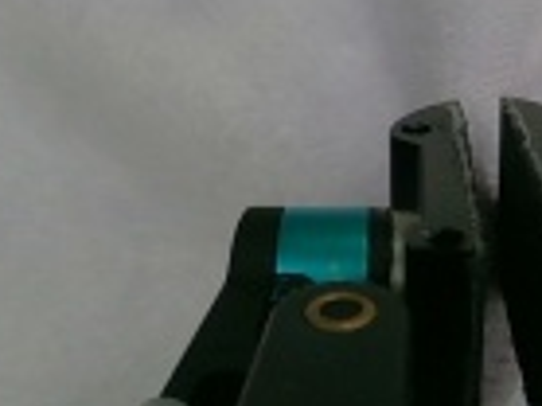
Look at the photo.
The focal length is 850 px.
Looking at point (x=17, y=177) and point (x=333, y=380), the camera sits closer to point (x=333, y=380).
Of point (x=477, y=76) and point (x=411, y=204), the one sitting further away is point (x=477, y=76).
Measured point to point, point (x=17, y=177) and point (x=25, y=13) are 41 millimeters apart.
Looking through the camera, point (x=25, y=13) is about 196 millimeters away.
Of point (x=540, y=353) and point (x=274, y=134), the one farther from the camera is point (x=274, y=134).
